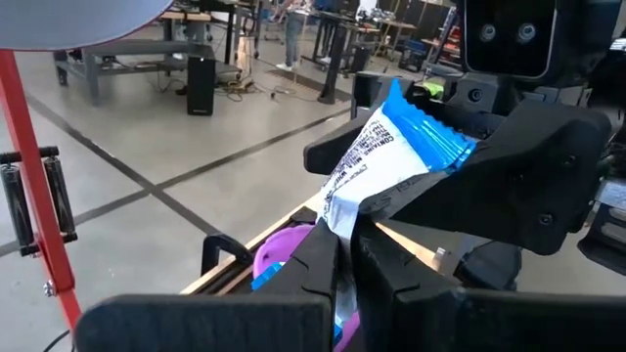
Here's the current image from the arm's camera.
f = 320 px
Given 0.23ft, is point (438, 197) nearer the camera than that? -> No
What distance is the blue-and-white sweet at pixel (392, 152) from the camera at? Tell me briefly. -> The depth is 0.3ft.
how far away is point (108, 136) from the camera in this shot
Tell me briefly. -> Approximately 8.3ft.
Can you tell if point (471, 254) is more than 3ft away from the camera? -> No
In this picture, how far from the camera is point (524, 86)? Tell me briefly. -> About 0.5ft from the camera.
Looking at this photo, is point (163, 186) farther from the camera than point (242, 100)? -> No
